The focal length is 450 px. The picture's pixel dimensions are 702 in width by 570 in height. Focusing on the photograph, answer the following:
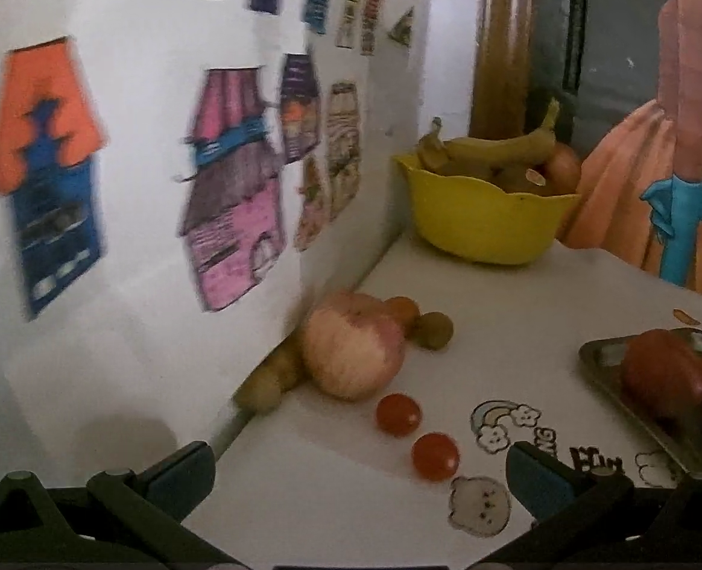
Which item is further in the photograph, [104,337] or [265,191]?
[265,191]

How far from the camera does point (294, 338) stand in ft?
0.914

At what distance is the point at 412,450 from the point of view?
0.221 metres

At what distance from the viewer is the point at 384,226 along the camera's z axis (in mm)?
500

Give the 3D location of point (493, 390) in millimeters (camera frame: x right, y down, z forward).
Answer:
(98, 71, 294)

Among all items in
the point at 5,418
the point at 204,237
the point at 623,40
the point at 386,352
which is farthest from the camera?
the point at 623,40

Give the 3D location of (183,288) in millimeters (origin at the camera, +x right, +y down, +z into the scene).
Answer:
(-71, 0, 183)

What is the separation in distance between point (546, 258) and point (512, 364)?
0.261 m

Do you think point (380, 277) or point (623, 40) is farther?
point (623, 40)

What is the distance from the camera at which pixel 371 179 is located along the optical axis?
418 mm

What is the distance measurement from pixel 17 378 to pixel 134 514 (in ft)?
0.235

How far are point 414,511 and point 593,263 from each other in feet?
1.546

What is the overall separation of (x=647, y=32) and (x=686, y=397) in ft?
2.362

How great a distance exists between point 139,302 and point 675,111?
35.11 inches

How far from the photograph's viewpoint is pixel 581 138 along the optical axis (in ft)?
2.384

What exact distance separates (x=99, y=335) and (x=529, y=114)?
0.808 metres

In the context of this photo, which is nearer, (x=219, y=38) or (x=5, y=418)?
(x=5, y=418)

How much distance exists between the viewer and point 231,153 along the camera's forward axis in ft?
0.651

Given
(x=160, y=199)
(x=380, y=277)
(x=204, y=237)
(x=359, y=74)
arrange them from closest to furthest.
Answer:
1. (x=160, y=199)
2. (x=204, y=237)
3. (x=359, y=74)
4. (x=380, y=277)

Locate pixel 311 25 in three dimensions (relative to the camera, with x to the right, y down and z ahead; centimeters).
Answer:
(-2.4, -15.8, 23.9)

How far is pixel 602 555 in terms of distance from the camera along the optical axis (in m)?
0.055

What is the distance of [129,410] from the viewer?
5.76 inches

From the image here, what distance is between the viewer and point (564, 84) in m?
0.698
